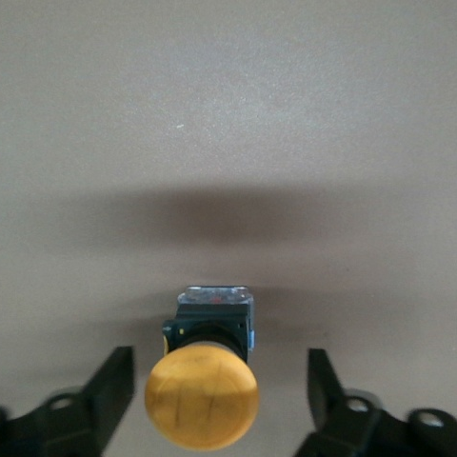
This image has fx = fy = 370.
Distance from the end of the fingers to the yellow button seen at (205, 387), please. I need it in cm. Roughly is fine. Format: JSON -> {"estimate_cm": 4}
